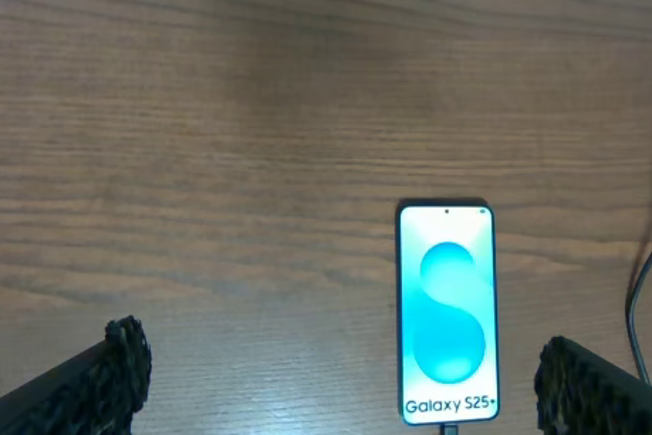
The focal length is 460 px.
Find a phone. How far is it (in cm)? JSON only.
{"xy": [445, 228], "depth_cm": 34.2}
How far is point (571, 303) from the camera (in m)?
0.36
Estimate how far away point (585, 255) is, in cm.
37.0
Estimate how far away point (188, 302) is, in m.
0.31
